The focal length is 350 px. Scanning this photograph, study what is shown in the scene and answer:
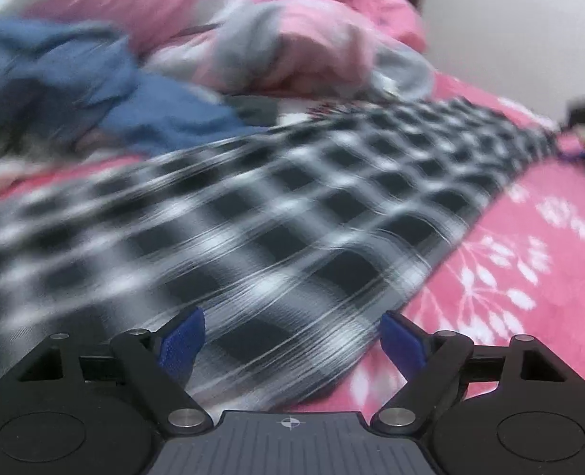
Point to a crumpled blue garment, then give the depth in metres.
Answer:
(68,76), 0.280 metres

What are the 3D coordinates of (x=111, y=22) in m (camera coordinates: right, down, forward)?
(-0.244, -0.288, 0.368)

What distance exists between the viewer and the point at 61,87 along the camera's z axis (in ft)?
0.915

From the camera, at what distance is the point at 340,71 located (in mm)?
459

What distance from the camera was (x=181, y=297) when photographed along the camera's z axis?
0.559ft

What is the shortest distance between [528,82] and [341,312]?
1.661 m

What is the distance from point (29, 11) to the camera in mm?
291

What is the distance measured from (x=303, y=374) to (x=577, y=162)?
1.859 ft

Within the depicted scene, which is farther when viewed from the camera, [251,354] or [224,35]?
[224,35]

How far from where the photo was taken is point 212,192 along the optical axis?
0.268 metres

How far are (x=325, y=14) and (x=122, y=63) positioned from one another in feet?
0.892

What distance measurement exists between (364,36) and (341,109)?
0.121 metres

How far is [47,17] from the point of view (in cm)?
31.1

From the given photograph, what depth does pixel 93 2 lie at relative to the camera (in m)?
0.336

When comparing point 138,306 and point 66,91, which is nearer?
point 138,306

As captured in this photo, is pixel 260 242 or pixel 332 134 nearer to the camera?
pixel 260 242

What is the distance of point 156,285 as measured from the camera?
0.575 feet

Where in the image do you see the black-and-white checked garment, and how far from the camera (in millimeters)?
[243,214], 240 millimeters

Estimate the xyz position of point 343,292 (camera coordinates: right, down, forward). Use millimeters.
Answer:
(26, 28, 177)
